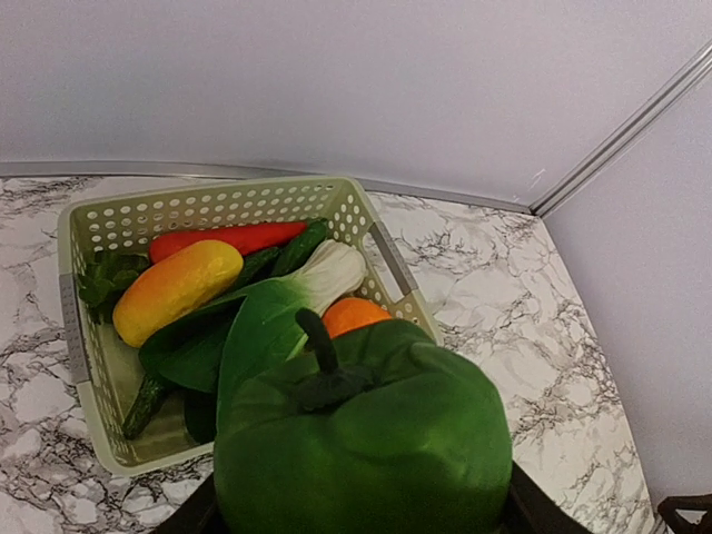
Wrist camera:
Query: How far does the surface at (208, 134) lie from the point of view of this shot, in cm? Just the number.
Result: 39.9
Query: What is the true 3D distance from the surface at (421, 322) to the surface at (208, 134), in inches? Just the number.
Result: 12.7
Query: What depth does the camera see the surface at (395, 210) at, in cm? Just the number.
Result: 53.1
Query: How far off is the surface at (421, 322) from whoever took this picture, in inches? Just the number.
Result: 13.7
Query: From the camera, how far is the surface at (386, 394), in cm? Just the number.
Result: 6.9
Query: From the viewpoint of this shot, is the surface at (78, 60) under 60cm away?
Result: Yes.
